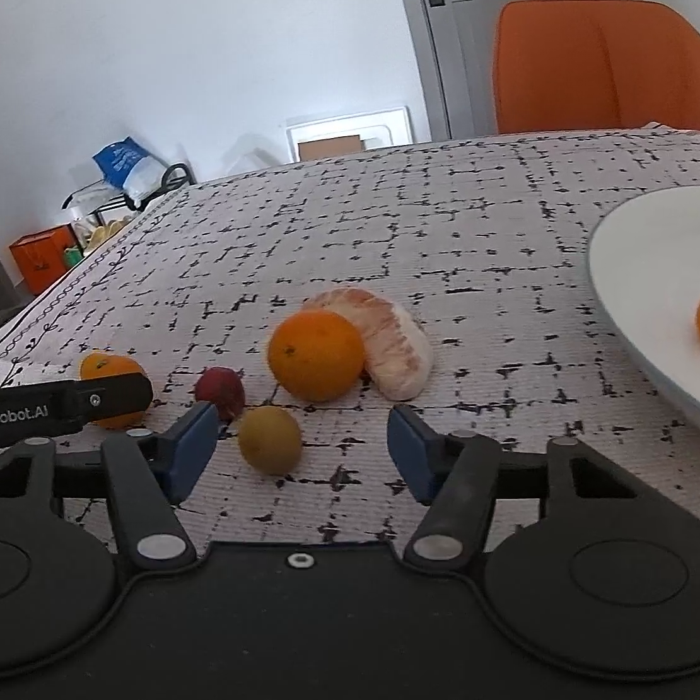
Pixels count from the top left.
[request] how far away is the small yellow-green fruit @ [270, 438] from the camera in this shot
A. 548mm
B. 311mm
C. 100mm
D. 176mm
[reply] D
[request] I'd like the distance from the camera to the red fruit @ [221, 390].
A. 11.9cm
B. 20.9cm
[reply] B
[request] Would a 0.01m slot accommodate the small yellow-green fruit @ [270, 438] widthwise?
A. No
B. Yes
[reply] A
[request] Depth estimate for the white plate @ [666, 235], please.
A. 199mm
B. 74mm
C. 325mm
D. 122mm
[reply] A
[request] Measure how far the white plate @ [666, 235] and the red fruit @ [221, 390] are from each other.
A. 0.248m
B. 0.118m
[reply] A
